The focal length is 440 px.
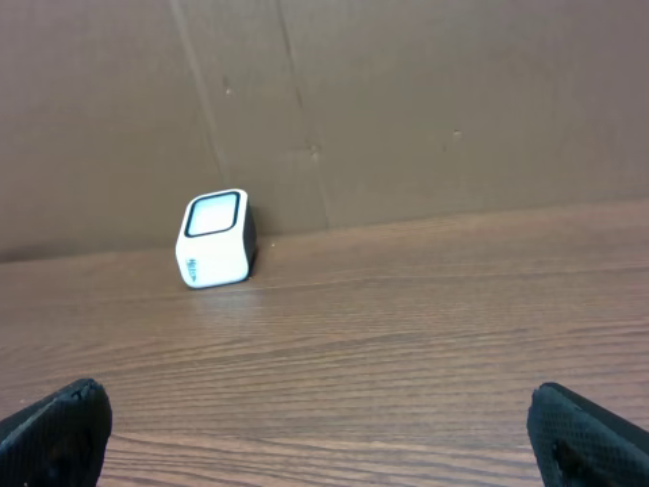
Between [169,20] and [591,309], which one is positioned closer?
[591,309]

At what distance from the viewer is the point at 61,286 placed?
67.8cm

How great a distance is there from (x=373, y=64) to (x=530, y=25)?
0.181 metres

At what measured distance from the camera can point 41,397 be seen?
16.92 inches

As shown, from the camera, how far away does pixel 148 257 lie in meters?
0.708

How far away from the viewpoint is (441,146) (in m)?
0.574

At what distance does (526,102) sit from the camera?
0.529 metres

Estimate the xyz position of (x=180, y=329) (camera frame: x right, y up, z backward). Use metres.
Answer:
(-0.162, -0.096, -0.491)

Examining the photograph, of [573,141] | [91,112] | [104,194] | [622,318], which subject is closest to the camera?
[622,318]

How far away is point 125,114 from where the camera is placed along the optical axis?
65.5cm

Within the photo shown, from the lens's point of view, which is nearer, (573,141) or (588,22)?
(588,22)

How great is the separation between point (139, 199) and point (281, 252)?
276 millimetres

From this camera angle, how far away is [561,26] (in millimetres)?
486

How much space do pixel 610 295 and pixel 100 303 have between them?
0.596m

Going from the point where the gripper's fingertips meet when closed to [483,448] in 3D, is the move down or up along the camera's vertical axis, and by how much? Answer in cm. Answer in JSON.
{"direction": "down", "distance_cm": 9.8}

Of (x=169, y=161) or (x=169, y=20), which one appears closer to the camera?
(x=169, y=20)

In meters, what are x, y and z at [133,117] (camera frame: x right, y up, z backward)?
(-0.288, 0.190, -0.654)

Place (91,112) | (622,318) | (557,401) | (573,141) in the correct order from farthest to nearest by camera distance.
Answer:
1. (91,112)
2. (573,141)
3. (622,318)
4. (557,401)

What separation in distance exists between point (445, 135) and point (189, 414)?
439 mm

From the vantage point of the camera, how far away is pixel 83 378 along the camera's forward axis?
44.4cm

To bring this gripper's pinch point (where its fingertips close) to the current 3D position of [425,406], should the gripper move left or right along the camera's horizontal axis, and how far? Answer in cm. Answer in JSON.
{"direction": "right", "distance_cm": 7.5}

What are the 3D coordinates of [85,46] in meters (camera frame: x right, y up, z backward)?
(-0.342, 0.282, -0.620)

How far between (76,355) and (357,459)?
14.06 inches

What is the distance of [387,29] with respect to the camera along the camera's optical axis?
525 mm

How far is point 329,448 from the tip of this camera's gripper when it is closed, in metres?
0.238

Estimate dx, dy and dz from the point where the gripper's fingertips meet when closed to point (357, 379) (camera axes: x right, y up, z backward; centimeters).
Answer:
(2.8, -7.8, -26.8)

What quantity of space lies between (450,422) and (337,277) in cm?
24.4
